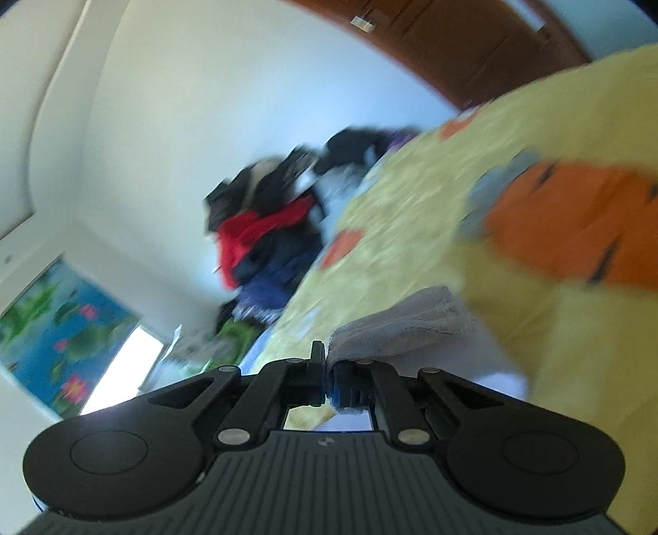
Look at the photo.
farther from viewpoint point column 218, row 358 vs point column 473, row 89 = point column 218, row 358
viewer distance to point column 380, row 384 (metres) = 0.08
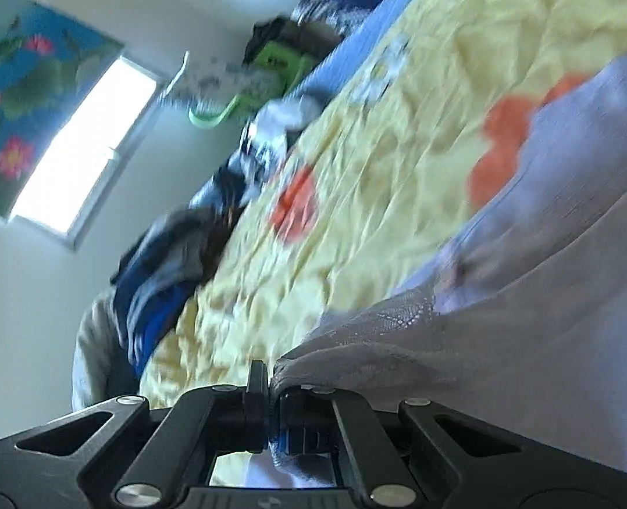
farther from viewpoint point column 106, row 475 vs point column 611, row 368 = point column 611, row 368
viewer distance to point column 89, row 376 (metres) = 0.95
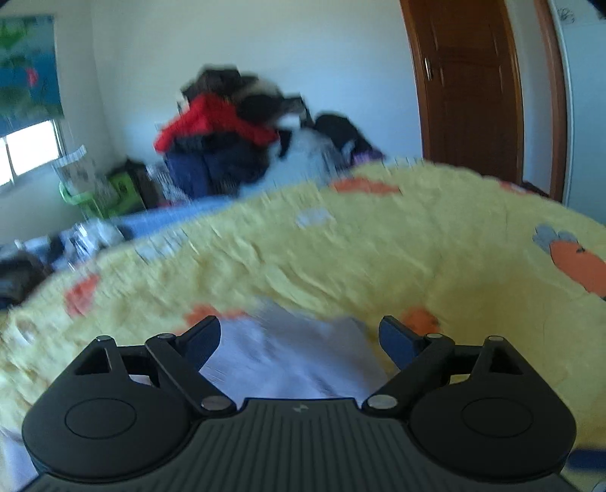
farther from viewpoint point column 277, row 184 vs point column 420, row 217 = point column 277, row 184
viewer distance to point column 339, row 431 (metres) = 0.05
